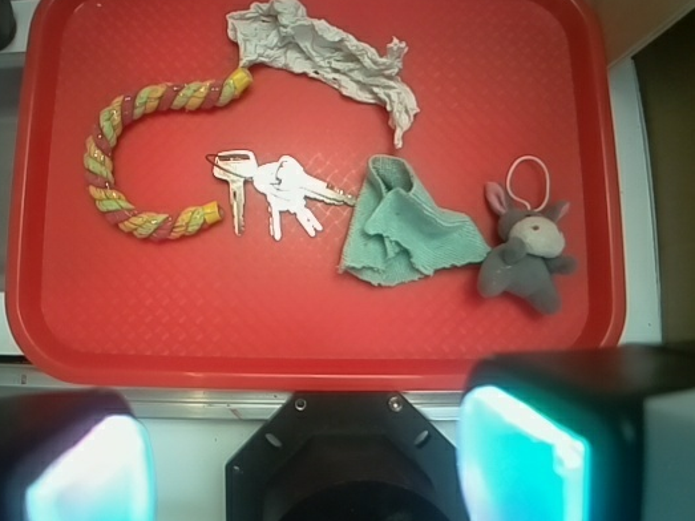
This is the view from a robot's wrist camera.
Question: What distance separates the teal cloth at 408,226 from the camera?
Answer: Close to 28.1cm.

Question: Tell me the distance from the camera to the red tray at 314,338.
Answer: The depth is 28.8cm.

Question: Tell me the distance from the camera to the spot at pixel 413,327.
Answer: About 29.4cm from the camera.

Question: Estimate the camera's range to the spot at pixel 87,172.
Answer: The depth is 27.9cm.

